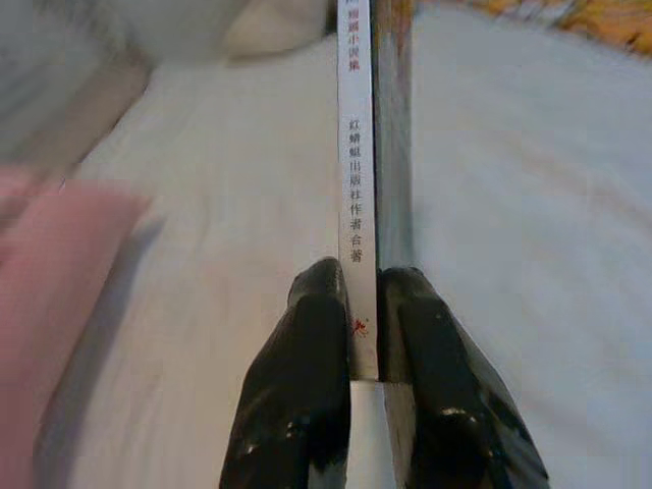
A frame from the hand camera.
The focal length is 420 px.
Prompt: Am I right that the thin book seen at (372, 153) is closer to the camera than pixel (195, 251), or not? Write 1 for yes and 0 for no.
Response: 1

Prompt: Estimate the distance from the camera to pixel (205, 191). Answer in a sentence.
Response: From the lens, pixel (205, 191) is about 48.9 cm away.

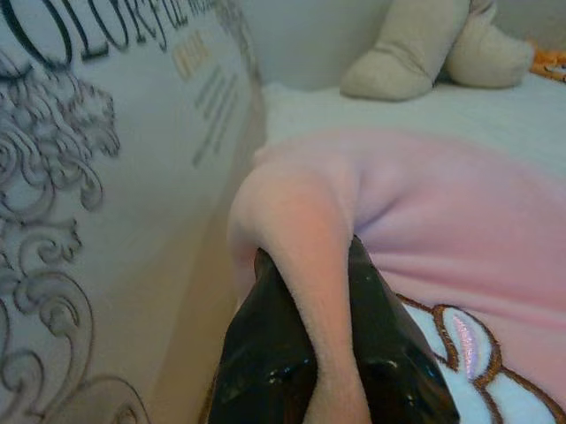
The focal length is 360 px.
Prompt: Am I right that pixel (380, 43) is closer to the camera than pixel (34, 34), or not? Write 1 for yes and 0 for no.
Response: 0

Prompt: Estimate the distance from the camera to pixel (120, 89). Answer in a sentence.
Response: From the lens, pixel (120, 89) is about 25.8 cm away.

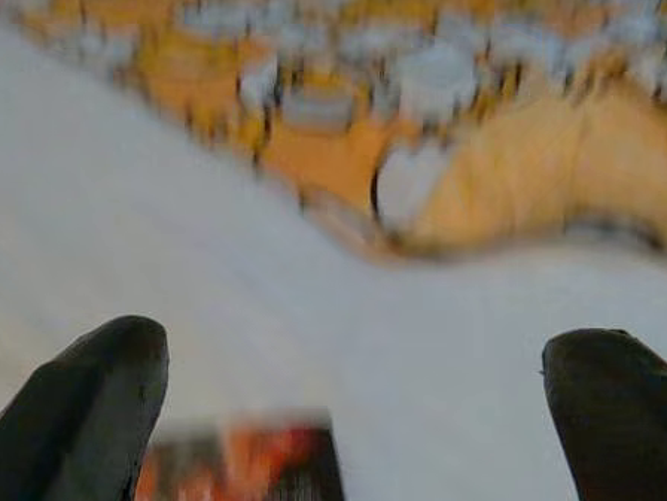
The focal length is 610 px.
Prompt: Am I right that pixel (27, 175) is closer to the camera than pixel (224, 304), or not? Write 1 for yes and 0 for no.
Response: 0

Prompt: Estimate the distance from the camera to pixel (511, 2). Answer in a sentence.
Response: From the lens, pixel (511, 2) is about 89.6 cm away.

